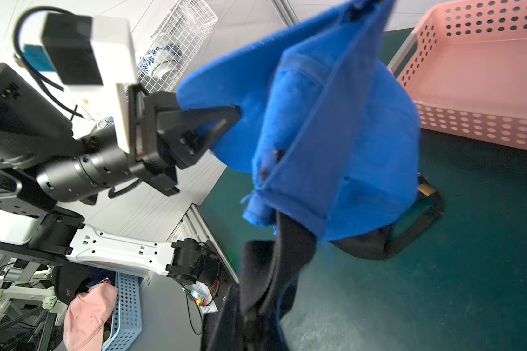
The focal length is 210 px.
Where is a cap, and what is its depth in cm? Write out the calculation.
Pixel: (91, 307)
Opposite edges: (65, 320), (103, 331)
Size in the image = √((103 − 65)² + (331 − 320)²) = 40 px
Actual size ≈ 12.1 cm
Distance from the camera = focal length × actual size / size in the image = 210 × 12.1 / 40 = 63.5 cm
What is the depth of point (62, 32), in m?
0.134
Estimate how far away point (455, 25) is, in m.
0.414
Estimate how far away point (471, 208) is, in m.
0.314
